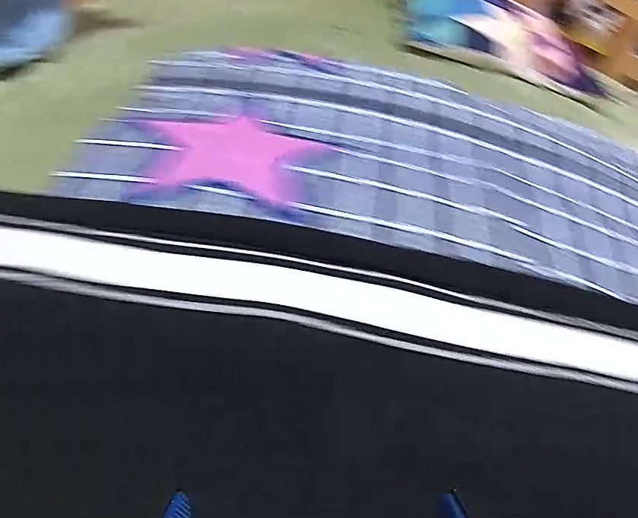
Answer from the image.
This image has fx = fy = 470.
From where the picture was taken, the surface at column 550, row 176 is about 40.8cm away.
From where the picture was taken, the surface at column 105, row 100 is about 41.9cm away.
From where the picture was taken, the surface at column 305, row 84 is about 43.6cm away.
From where the picture was taken, the surface at column 588, row 368 is about 22.4cm away.
From where the picture was taken, the surface at column 604, row 481 is about 17.4cm away.
From where the picture was taken, the surface at column 242, row 84 is about 42.6cm away.
The scene depth at the surface at column 207, row 363 is 19.3cm.
